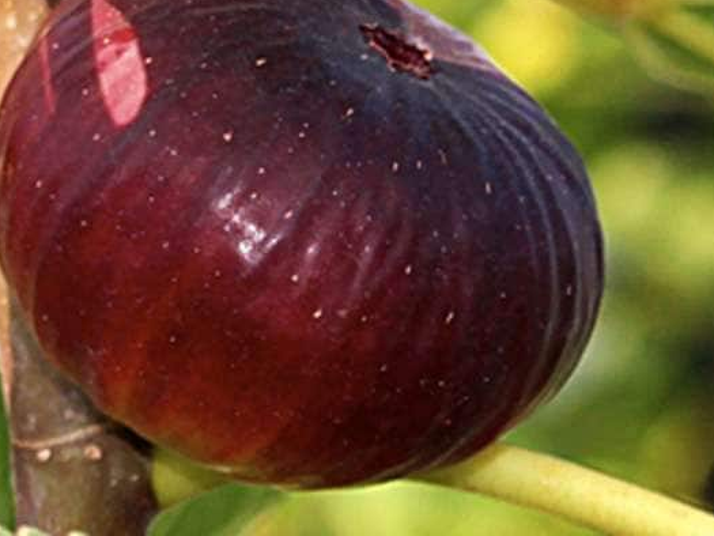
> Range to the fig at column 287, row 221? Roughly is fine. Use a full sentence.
The z-distance from the camera to the fig at column 287, row 221 is 278 millimeters.
